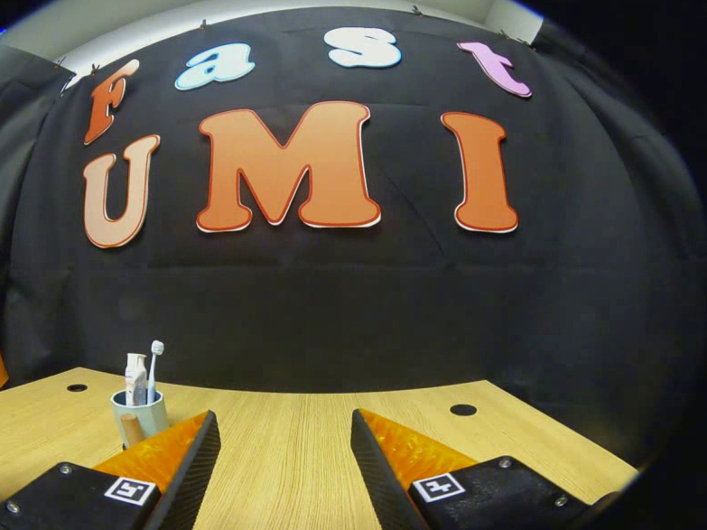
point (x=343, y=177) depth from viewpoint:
541 millimetres
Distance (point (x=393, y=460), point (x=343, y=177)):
530 millimetres
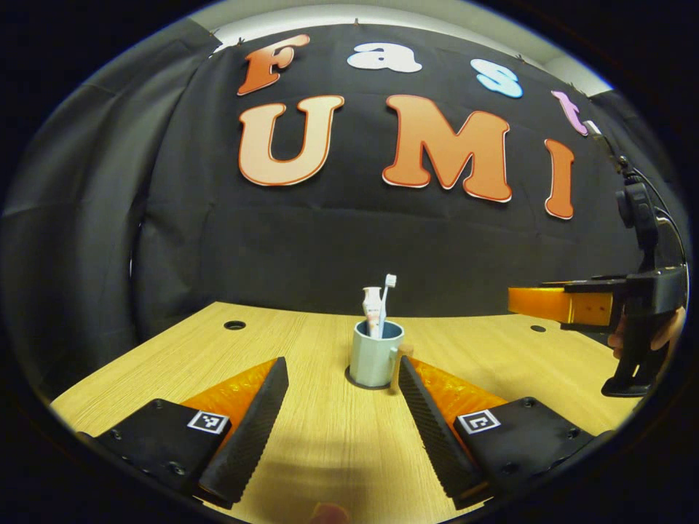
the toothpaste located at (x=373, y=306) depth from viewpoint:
351 millimetres
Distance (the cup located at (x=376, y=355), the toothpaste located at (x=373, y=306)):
90 millimetres
